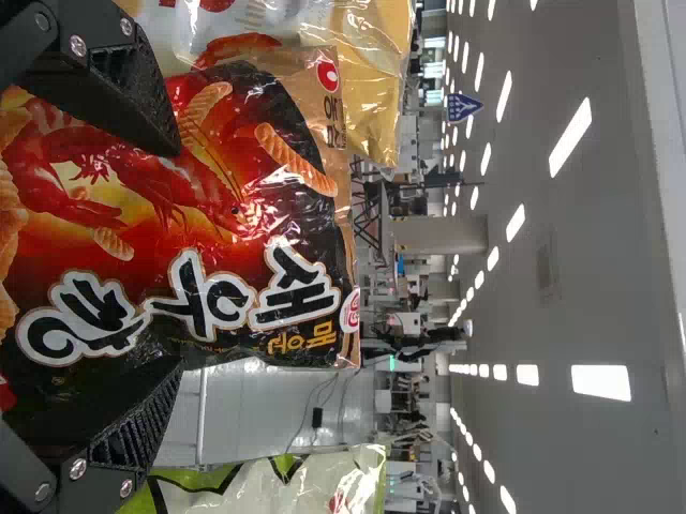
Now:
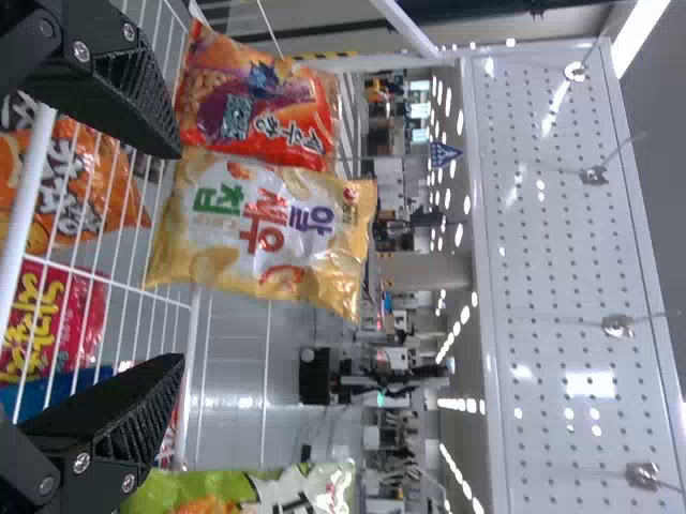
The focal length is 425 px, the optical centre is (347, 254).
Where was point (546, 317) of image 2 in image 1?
out of view
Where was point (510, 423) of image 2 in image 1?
out of view
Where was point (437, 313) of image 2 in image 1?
[450, 279]
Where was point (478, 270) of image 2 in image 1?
[645, 67]
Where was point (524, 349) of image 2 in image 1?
out of view
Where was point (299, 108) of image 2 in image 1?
out of view
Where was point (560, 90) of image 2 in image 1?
out of view
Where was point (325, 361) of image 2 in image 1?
hidden
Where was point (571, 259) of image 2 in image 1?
out of view
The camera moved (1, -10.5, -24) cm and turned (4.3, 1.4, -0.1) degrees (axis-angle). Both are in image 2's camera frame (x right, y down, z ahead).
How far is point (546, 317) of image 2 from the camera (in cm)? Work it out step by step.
In image 1: out of view, so can't triangulate
Depth ≈ 46.0 cm
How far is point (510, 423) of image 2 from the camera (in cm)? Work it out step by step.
In image 1: out of view, so can't triangulate
Depth ≈ 43.6 cm
